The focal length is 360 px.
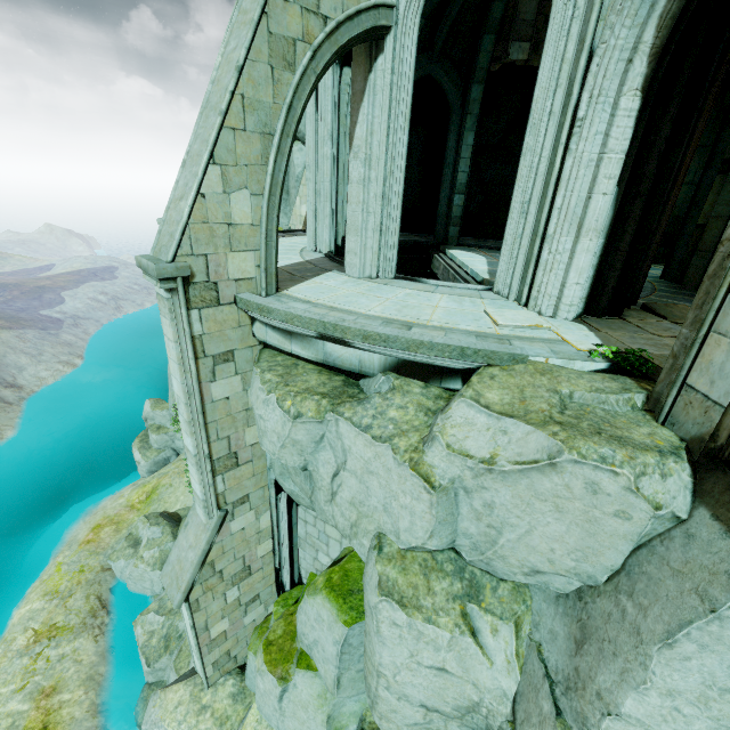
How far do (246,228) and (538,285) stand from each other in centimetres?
491

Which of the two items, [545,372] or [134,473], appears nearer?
[545,372]

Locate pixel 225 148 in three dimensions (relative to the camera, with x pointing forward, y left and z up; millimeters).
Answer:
(5117, 1959, 3030)

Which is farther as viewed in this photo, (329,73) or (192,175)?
(329,73)

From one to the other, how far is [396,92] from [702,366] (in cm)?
656

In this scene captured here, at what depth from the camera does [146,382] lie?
36375 millimetres

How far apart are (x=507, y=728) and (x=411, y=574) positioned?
4.98 ft

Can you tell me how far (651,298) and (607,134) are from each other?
4520mm

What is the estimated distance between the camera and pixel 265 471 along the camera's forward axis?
25.6ft

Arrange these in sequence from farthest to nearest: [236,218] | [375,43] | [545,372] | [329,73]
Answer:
1. [329,73]
2. [375,43]
3. [236,218]
4. [545,372]

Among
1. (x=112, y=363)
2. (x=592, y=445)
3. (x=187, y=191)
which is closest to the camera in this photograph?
(x=592, y=445)

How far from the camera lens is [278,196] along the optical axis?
585 centimetres

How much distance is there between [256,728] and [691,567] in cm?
909

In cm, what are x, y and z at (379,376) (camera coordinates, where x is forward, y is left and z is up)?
(514, -20, -17)

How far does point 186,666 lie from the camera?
12398 mm

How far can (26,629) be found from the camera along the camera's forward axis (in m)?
14.4

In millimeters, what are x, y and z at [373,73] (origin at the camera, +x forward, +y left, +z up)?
(6527, -153, 5212)

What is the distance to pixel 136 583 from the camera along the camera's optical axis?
16219 mm

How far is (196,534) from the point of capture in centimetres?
742

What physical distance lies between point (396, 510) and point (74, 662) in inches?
686

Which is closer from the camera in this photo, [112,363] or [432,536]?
[432,536]

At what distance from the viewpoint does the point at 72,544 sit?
18047mm

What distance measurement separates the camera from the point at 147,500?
20.3m
